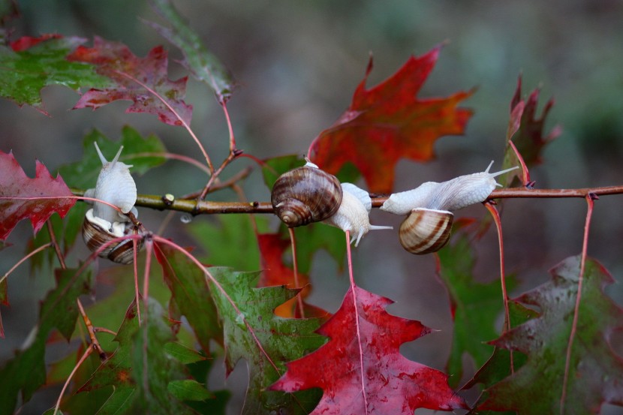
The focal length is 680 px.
Q1. Which is nearer in depth, the leaf @ [389, 124] or the dark spiral shell @ [305, 196]?
A1. the dark spiral shell

Q2. Give me the width of the dark spiral shell @ [305, 196], please.
A2. 33mm

